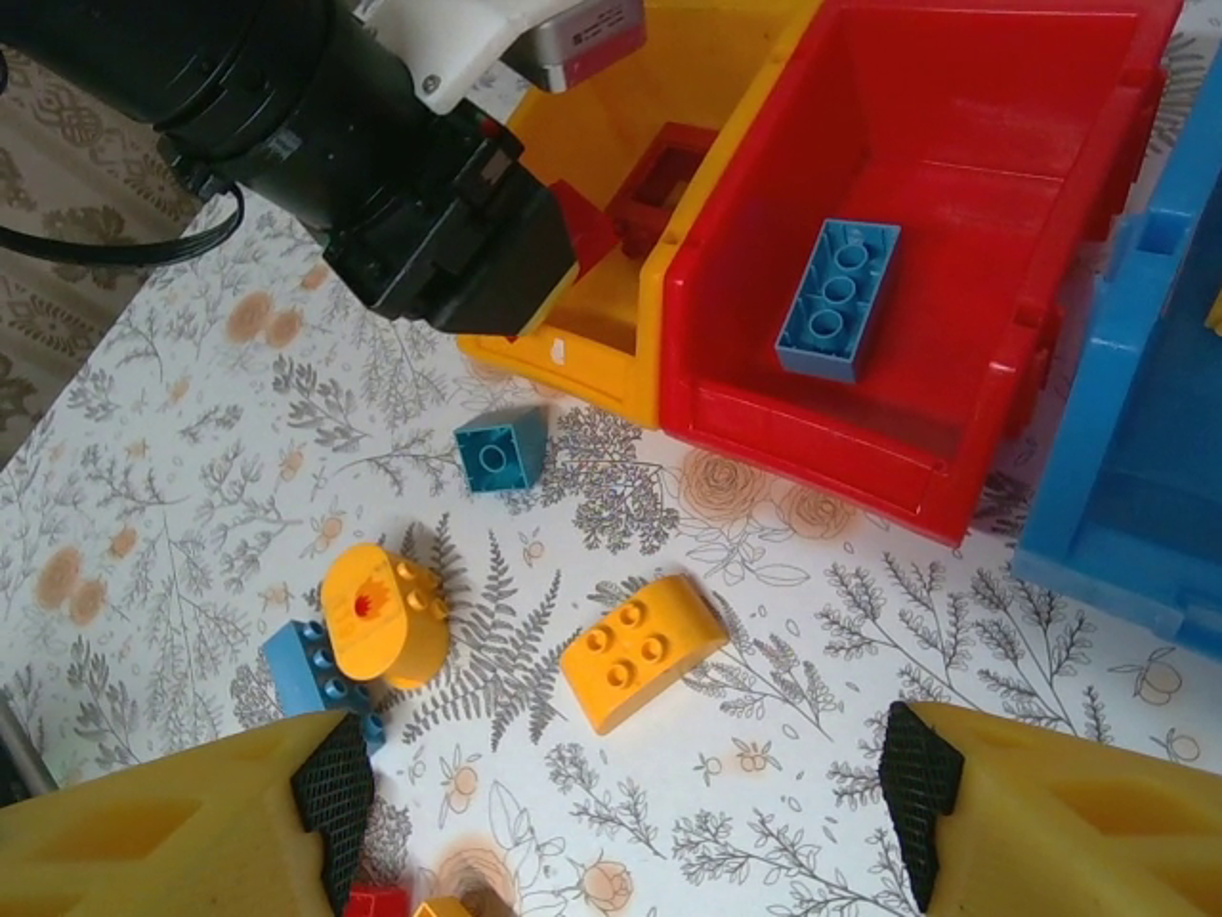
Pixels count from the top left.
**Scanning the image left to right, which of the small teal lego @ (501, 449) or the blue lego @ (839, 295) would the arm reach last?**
the blue lego

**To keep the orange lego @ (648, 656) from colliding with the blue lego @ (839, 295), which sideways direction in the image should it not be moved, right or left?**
right

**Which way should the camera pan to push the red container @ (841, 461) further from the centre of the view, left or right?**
left

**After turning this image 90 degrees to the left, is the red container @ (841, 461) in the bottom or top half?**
top

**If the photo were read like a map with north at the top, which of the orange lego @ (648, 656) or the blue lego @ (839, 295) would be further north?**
the blue lego

